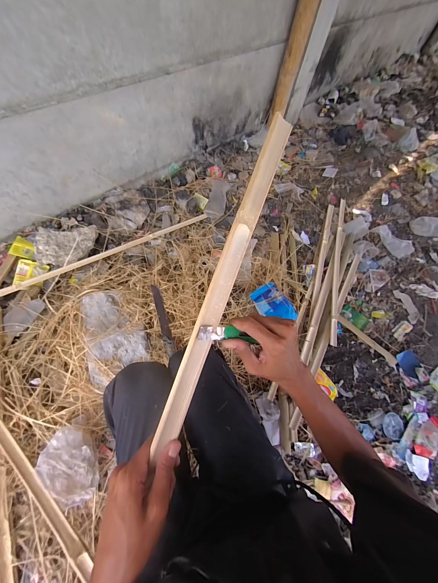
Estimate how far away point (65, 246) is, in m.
0.929
